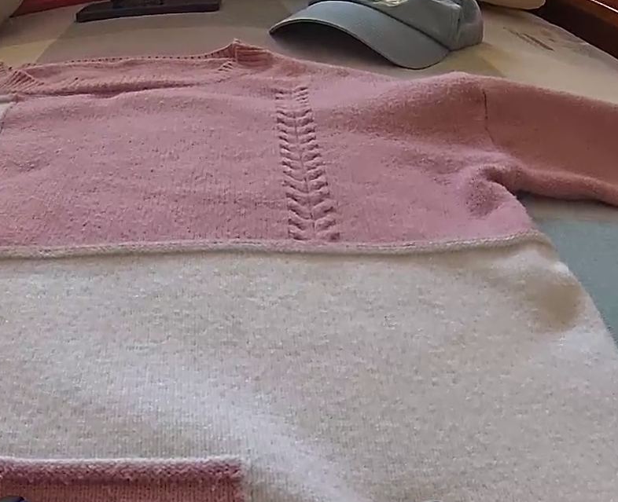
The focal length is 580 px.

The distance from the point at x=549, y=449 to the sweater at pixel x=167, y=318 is 0.133m.
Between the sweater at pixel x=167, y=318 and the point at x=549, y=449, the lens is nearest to the point at x=549, y=449.
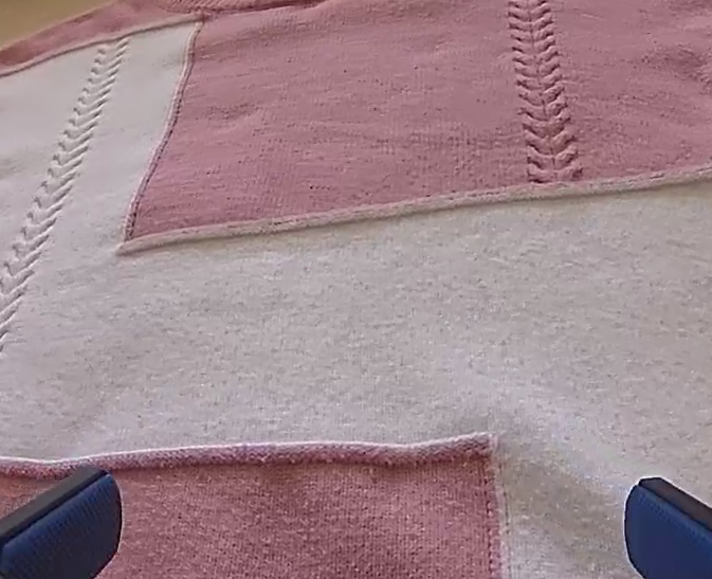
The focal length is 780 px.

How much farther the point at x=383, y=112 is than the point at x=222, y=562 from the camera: 0.128m.
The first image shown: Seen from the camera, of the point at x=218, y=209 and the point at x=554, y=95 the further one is the point at x=554, y=95.
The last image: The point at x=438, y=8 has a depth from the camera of 0.392m.
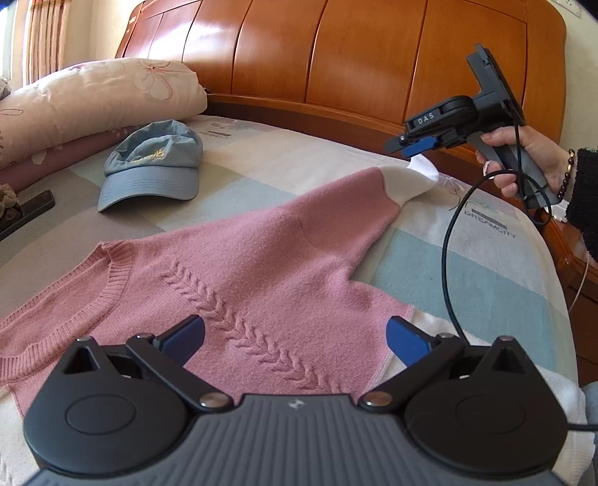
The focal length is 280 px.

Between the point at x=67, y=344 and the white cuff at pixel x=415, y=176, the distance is 0.473m.
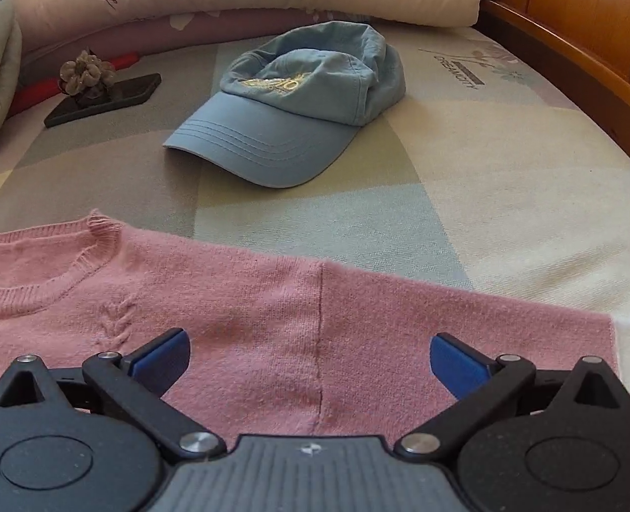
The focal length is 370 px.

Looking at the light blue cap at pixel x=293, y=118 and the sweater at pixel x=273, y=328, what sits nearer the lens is the sweater.
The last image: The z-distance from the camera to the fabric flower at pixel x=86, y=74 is 0.357m.
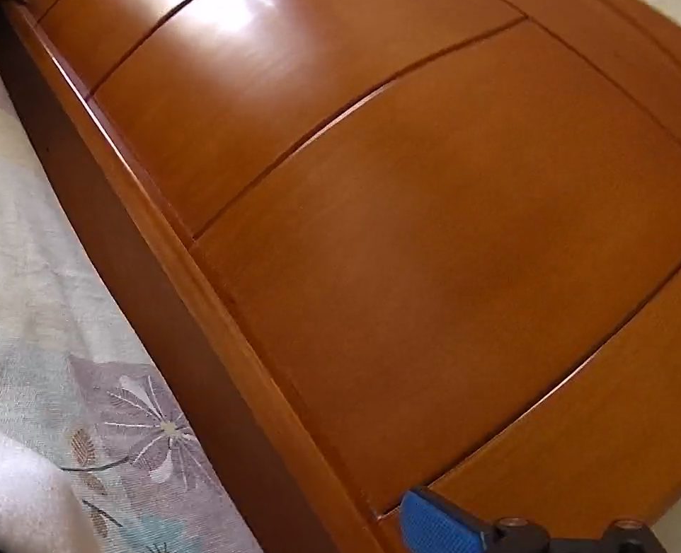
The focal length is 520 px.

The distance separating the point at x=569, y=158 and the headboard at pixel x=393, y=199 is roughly 0.147m.
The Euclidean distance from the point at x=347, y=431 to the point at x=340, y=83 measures 0.285m.
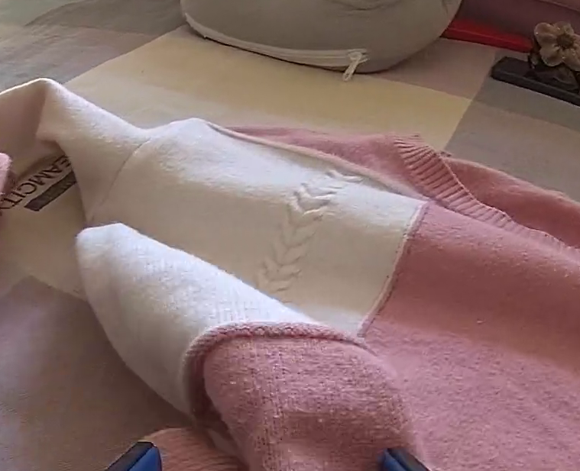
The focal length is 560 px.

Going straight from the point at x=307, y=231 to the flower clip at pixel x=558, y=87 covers 0.405m.
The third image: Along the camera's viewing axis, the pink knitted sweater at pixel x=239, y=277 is 0.232m out.
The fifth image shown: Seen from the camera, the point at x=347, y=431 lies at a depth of 0.336m.
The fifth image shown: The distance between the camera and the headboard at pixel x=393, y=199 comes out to 0.382m.
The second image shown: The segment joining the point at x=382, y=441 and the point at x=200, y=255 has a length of 0.114m.
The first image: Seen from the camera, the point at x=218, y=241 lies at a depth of 0.230m.
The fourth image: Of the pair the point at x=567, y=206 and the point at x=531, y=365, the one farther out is the point at x=567, y=206.
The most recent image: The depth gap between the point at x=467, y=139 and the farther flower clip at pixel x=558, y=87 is 0.111m.
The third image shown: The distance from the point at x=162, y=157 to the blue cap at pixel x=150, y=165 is 0.026m.
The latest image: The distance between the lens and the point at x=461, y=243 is 0.287m.
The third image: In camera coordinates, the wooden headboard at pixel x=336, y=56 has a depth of 0.554m.
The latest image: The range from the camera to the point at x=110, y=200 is 0.312m.
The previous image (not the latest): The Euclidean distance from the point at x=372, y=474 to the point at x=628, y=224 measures 0.259m.
